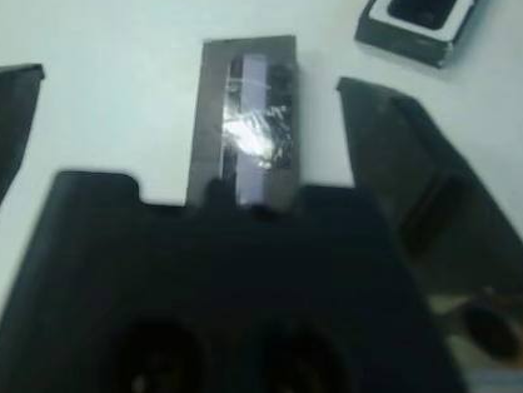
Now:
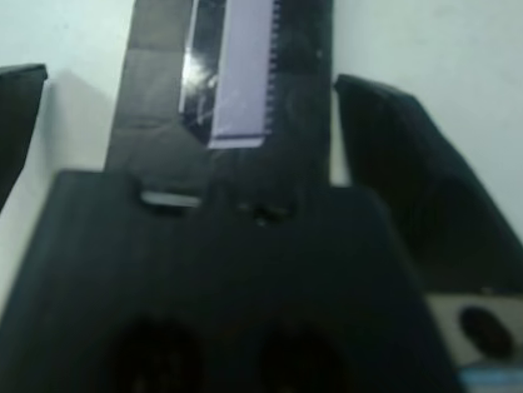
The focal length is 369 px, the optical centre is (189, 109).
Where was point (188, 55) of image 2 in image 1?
[221, 165]
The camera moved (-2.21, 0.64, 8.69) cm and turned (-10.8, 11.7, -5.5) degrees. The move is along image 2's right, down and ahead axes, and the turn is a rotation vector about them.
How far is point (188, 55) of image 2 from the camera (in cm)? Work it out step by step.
Match in image 1: (221, 165)
Lens distortion: small
With the camera's turn undone = (221, 165) rotated by (10.8, -11.7, 5.5) degrees = (143, 94)
Disparity in x = 143 − 188 = -45 px
Pixels from centre = 143 − 189 = -46 px
Depth = (focal length × move right − pixels from centre × move ahead) ÷ disparity = (369 × (-2.21) − (-46) × 8.69) ÷ (-45) = (-815.49 − (-399.74)) ÷ (-45) = -415.75 ÷ (-45) = 9.2 cm
